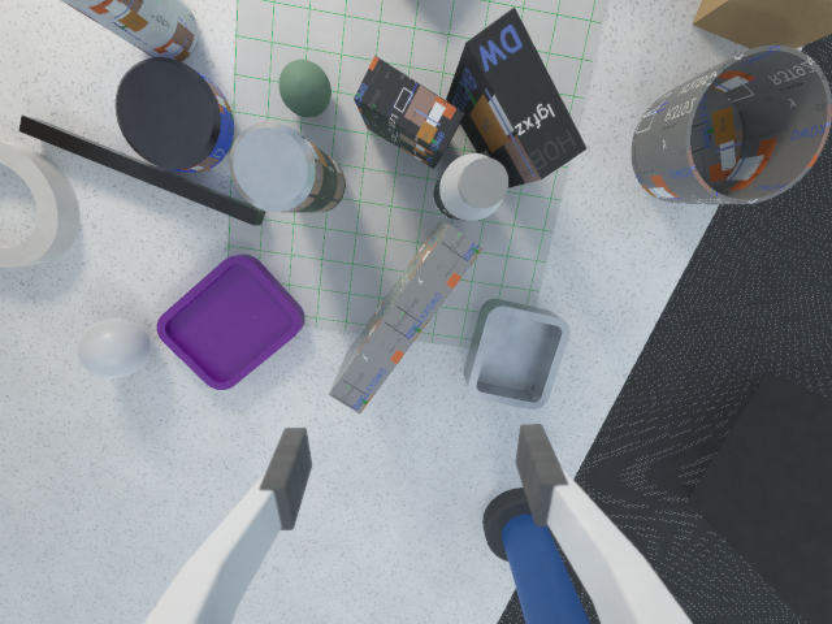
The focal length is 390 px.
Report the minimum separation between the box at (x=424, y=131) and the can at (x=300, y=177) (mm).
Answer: roughly 41 mm
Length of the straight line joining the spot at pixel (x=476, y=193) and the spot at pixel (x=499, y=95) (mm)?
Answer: roughly 62 mm
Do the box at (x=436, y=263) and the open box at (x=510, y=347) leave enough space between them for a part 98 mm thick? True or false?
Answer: false
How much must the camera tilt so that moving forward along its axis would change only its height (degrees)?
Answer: roughly 14 degrees
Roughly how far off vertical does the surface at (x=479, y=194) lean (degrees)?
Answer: roughly 90 degrees
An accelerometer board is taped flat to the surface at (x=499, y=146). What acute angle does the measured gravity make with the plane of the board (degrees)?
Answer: roughly 0 degrees
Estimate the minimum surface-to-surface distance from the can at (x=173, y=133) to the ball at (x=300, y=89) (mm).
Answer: roughly 50 mm
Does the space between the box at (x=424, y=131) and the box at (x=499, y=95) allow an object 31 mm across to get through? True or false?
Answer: false
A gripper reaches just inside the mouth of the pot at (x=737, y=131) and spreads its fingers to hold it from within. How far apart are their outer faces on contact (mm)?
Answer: roughly 103 mm
